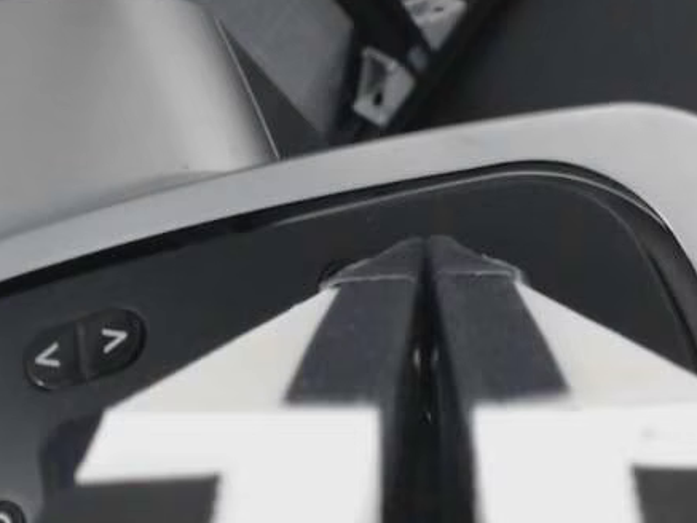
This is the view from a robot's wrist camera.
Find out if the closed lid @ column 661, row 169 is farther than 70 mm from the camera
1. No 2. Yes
2
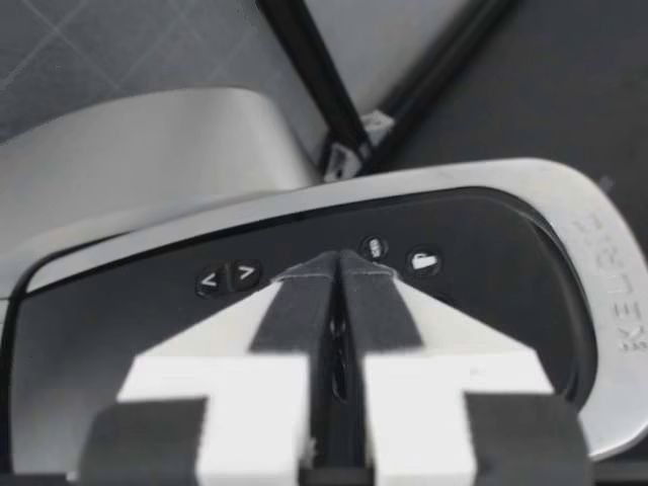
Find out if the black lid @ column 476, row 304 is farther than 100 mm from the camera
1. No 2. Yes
2
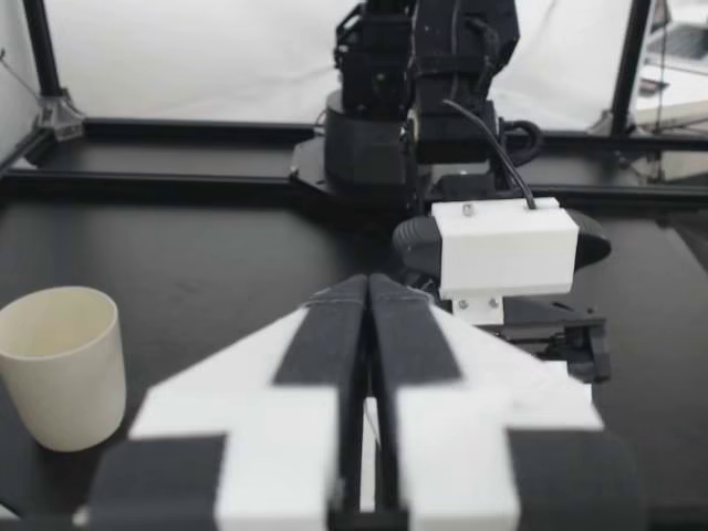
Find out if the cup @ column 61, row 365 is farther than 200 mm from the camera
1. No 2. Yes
2
